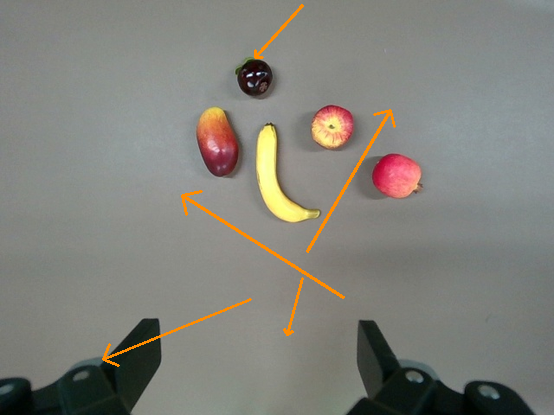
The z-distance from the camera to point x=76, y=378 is 102mm.
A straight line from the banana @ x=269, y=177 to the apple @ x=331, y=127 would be 138mm long.
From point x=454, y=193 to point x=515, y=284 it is 214mm.
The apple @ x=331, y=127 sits 555mm from the camera.
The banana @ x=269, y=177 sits 600mm from the camera.
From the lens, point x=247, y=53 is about 608mm away.
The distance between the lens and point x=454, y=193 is 618mm.
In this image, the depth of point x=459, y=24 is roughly 580mm.
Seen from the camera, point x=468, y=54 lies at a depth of 585mm.
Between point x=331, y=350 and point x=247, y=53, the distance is 597mm.
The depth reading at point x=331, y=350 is 676mm.
